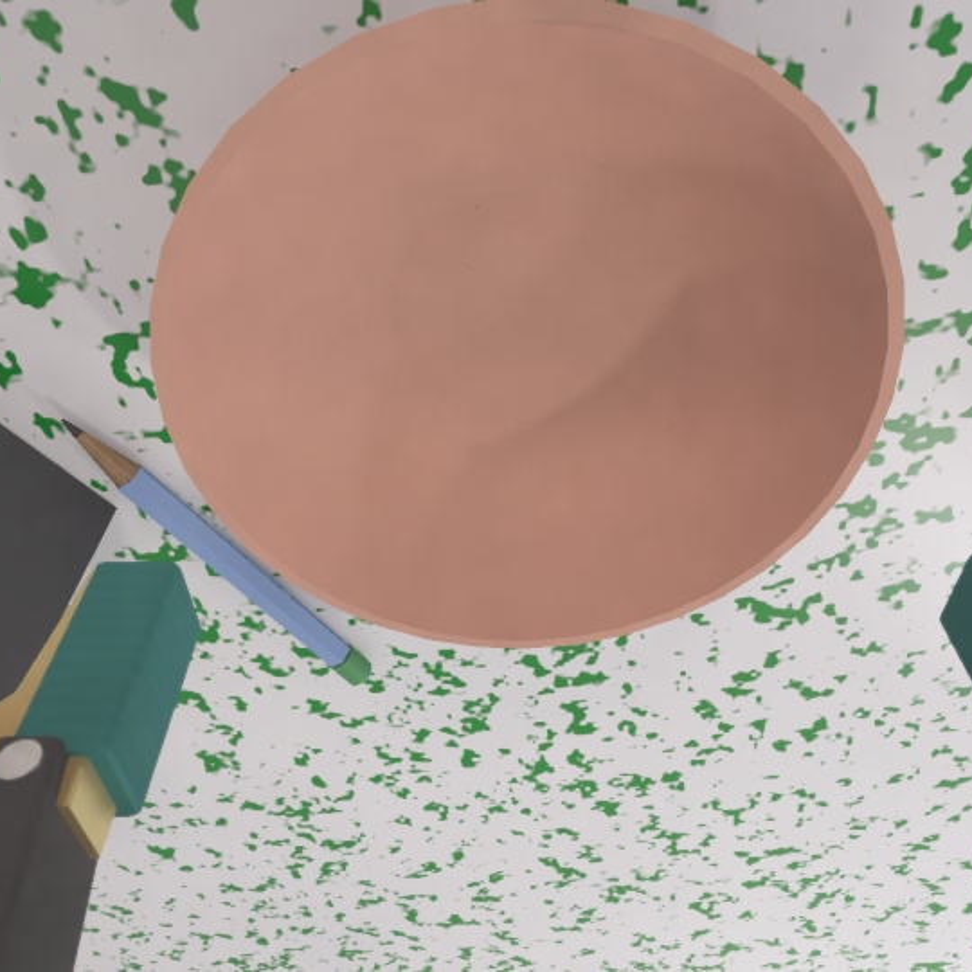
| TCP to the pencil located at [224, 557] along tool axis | 9.6 centimetres |
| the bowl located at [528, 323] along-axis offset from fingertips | 10.1 centimetres |
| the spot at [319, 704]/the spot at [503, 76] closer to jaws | the spot at [503, 76] |
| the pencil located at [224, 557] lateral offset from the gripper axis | left by 8.6 centimetres |
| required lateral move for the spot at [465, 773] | left |
